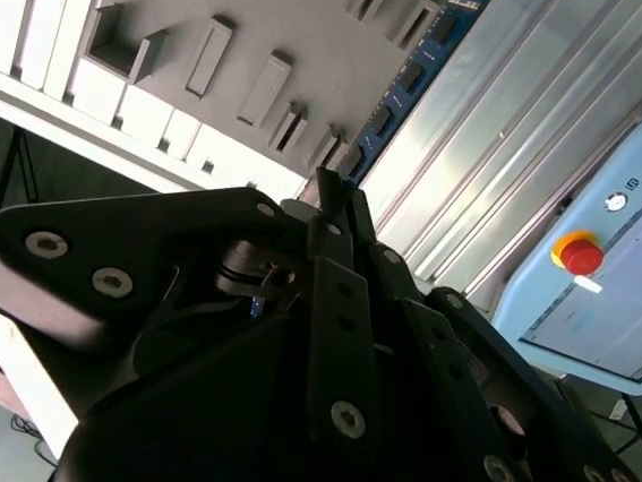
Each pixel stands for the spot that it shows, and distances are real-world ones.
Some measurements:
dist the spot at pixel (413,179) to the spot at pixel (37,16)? 31.3 cm
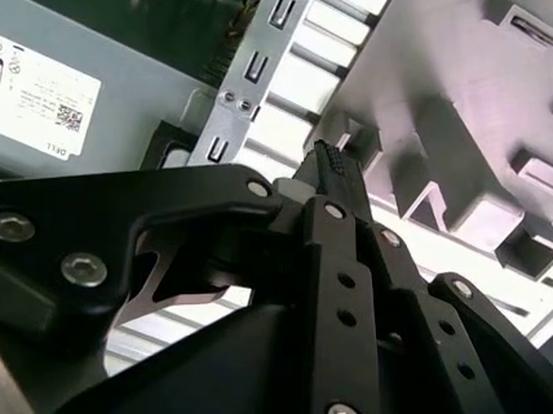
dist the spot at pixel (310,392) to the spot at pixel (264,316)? 2.3 cm
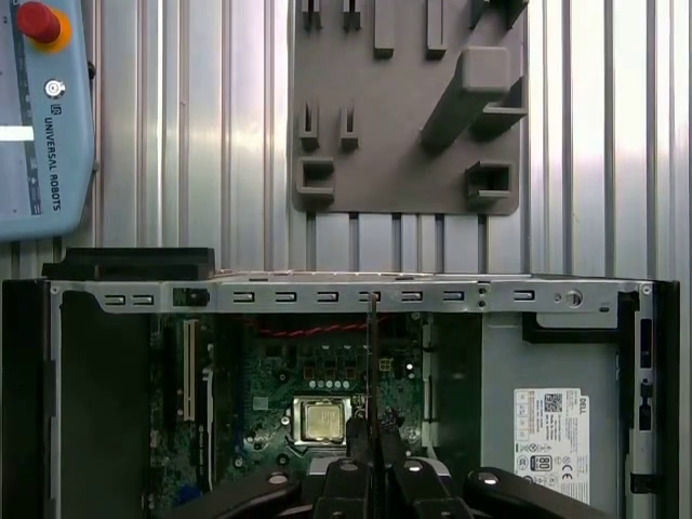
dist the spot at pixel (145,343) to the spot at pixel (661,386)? 37.4 cm
